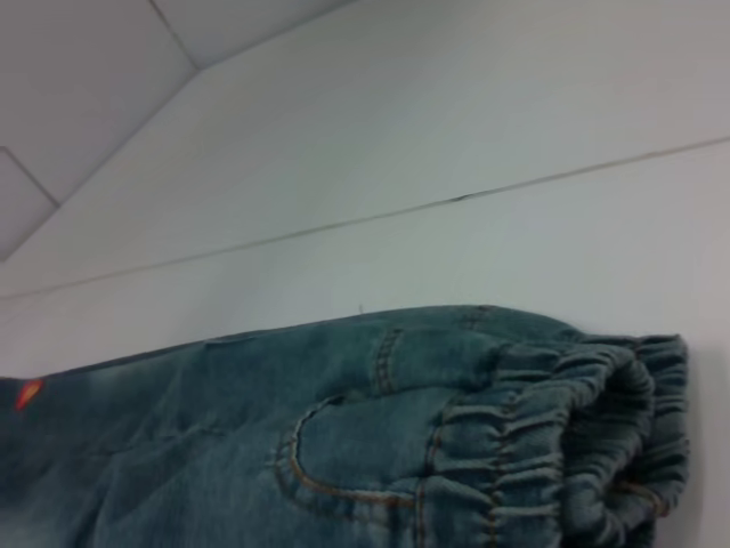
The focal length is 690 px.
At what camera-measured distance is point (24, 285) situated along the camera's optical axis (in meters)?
0.782

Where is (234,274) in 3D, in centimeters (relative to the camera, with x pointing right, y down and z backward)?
(-10.6, -0.1, -53.2)

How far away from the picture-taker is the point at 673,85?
420mm

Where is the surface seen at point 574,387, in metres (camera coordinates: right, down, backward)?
(0.062, 0.034, -0.212)

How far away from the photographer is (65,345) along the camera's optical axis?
1.943 ft

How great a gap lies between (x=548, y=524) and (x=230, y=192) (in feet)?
1.762

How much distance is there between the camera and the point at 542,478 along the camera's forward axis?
19.9 centimetres

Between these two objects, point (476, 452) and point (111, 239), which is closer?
point (476, 452)

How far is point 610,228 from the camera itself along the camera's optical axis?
0.349m

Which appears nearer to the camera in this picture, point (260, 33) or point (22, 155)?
point (22, 155)

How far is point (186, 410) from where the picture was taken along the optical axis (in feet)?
1.230

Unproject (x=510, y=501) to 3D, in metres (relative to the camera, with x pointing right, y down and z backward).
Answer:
(0.040, 0.065, -0.200)

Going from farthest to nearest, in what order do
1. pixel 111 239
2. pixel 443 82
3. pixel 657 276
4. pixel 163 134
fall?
pixel 163 134 > pixel 111 239 > pixel 443 82 > pixel 657 276

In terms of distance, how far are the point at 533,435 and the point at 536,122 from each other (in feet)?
1.014

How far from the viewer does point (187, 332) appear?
496 millimetres

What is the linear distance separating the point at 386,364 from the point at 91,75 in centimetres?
92.0

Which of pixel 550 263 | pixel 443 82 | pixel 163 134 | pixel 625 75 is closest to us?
pixel 550 263

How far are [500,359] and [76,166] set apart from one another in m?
0.911

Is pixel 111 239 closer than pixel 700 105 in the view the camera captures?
No

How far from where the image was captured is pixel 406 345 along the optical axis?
0.932 ft

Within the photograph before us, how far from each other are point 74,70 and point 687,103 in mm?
888

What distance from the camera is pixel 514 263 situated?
367 mm

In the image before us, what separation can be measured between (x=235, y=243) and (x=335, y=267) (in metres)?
0.146
